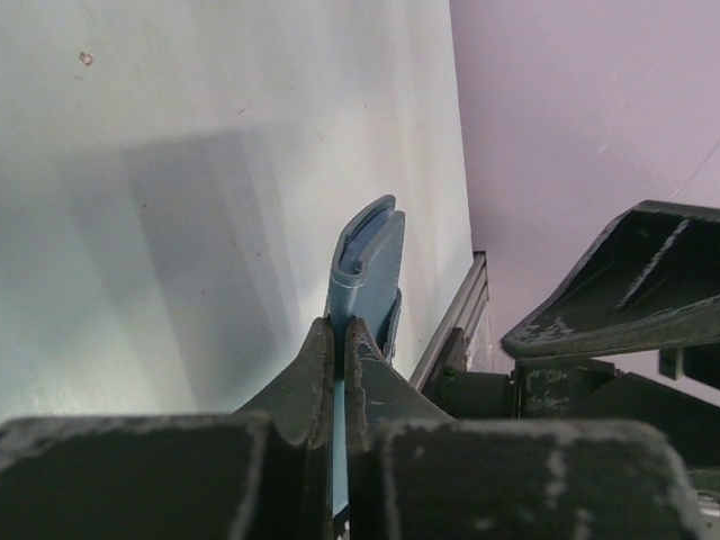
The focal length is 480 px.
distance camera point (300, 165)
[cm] 25.3 centimeters
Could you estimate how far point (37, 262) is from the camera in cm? 12.7 centimeters
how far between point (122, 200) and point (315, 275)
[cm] 12.8 centimeters
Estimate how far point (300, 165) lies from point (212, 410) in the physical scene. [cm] 13.1 centimeters
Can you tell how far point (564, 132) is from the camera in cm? 63.6 centimeters
